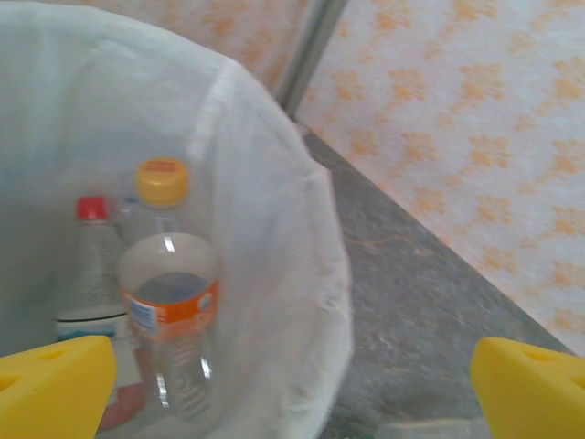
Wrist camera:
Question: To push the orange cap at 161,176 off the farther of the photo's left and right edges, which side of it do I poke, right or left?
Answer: Left.

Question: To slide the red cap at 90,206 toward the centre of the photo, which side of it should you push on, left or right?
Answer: Left.

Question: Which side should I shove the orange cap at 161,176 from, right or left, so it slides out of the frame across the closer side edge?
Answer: Right.

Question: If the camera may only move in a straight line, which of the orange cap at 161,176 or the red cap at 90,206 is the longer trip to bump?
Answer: The red cap.

